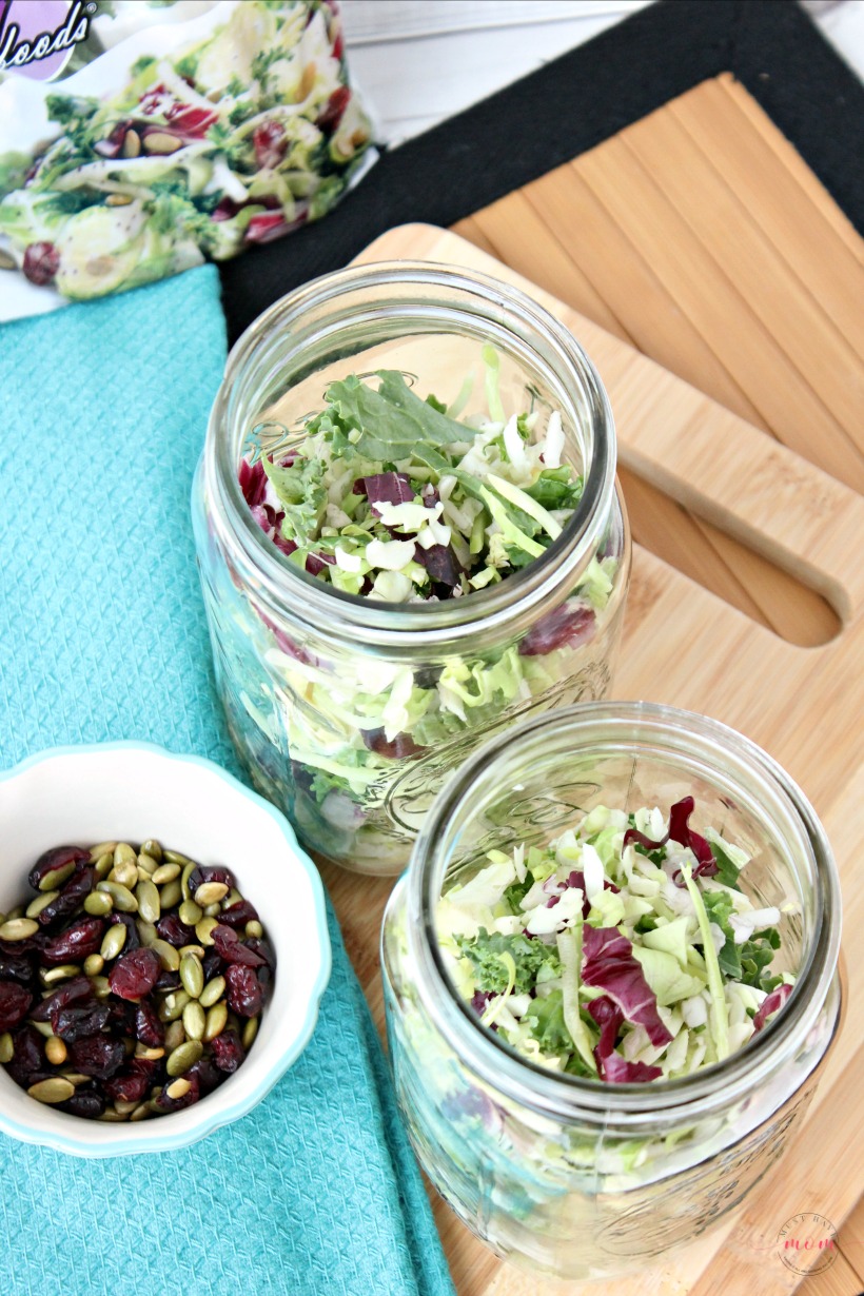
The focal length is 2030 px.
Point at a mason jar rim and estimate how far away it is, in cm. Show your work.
Location: (593, 1091)
Endpoints: (411, 861), (826, 993)
Apparent size = √((826 - 411)² + (993 - 861)²) = 435 px
Actual size ≈ 8.4 cm
Depth = focal length × actual size / apparent size = 2030 × 8.4 / 435 = 39.2 cm
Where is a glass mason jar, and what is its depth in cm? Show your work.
Location: (406, 661)
Endpoints: (359, 868), (442, 267)
Apparent size = √((442 - 359)² + (868 - 267)²) = 607 px
Actual size ≈ 13.5 cm
Depth = focal length × actual size / apparent size = 2030 × 13.5 / 607 = 45.1 cm
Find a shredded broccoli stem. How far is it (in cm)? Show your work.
Location: (710, 963)
Endpoints: (687, 862), (726, 1057)
Apparent size = √((726 - 687)² + (1057 - 862)²) = 199 px
Actual size ≈ 4.0 cm
Depth = focal length × actual size / apparent size = 2030 × 4.0 / 199 = 40.8 cm
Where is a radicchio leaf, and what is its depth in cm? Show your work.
Location: (622, 979)
Endpoints: (587, 927), (665, 1043)
Apparent size = √((665 - 587)² + (1043 - 927)²) = 140 px
Actual size ≈ 2.8 cm
Depth = focal length × actual size / apparent size = 2030 × 2.8 / 140 = 40.6 cm
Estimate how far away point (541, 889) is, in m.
0.431
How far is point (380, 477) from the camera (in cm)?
44.6
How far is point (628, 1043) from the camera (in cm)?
40.8
